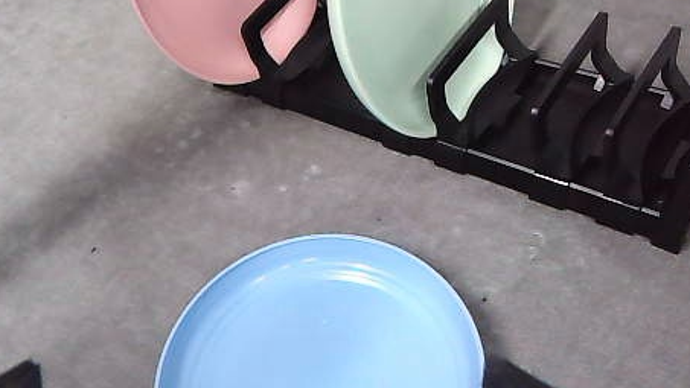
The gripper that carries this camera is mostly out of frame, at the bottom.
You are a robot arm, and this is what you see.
Should the end effector go left or right so it's aligned with the blue plate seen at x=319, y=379? Use a full sentence. From the hand's current position, the blue plate is to the right.
how far away is the blue plate from the camera in this shot
In centimetres, please. Use a full sentence. The blue plate lies at roughly 42.6 centimeters from the camera.
